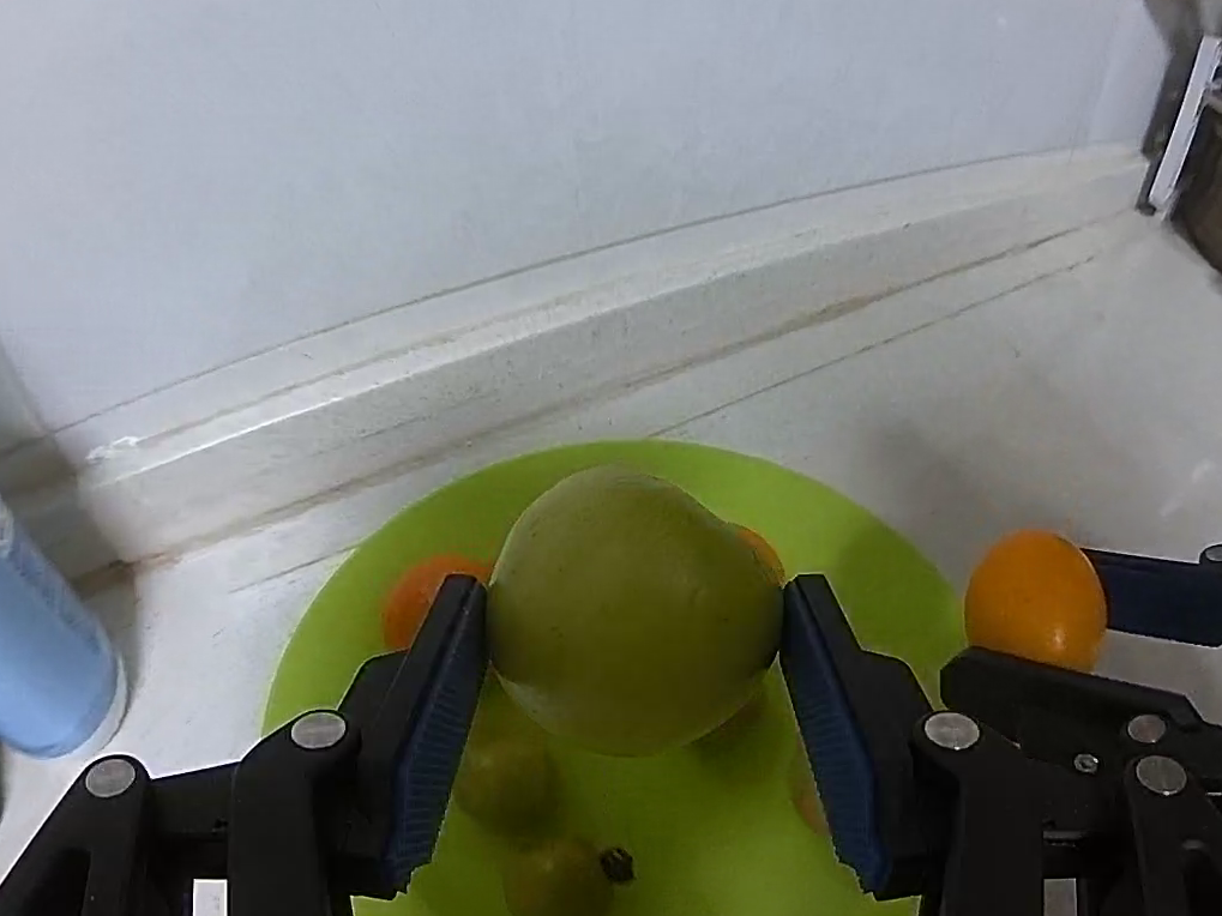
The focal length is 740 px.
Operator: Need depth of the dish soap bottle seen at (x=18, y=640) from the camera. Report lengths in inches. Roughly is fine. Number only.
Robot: 6
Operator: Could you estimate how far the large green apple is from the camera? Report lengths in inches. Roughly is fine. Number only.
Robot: 4
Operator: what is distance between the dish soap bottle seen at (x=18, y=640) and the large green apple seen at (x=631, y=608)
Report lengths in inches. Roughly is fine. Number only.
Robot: 7
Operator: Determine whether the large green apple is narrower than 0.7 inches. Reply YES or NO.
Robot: NO.
